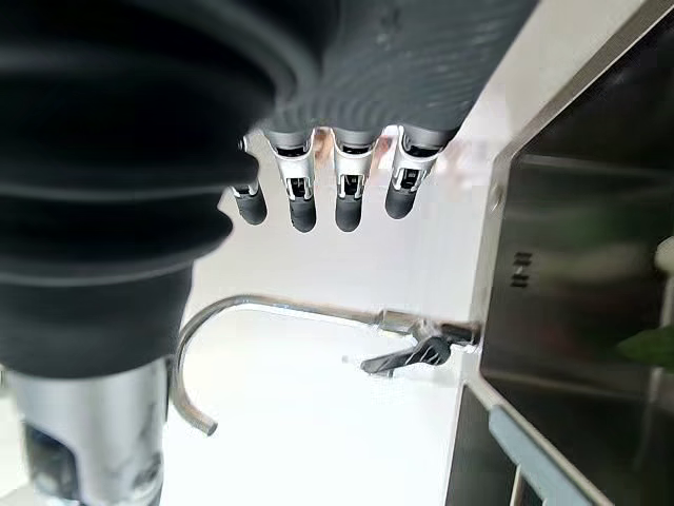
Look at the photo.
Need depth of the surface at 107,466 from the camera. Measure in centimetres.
~7.0cm.
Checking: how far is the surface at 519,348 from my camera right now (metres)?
~0.413m.
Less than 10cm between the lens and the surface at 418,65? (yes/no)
Yes.
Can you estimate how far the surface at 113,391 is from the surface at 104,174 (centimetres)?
~4.3cm.
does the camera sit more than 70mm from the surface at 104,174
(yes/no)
No.
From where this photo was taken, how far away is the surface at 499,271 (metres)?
~0.416m.
